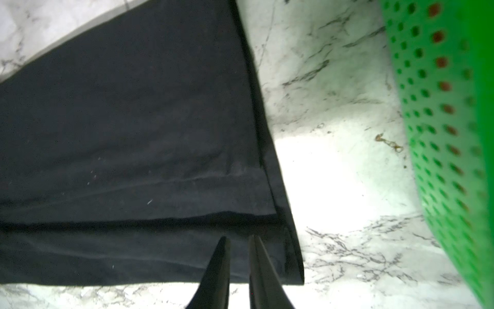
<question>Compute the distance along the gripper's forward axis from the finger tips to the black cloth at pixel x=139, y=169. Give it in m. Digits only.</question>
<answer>0.070</answer>
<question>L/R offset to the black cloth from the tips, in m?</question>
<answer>left 0.093</answer>
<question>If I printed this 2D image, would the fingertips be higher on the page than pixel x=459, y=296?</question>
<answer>yes</answer>
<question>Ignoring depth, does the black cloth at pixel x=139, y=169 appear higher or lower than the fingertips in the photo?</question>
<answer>higher</answer>
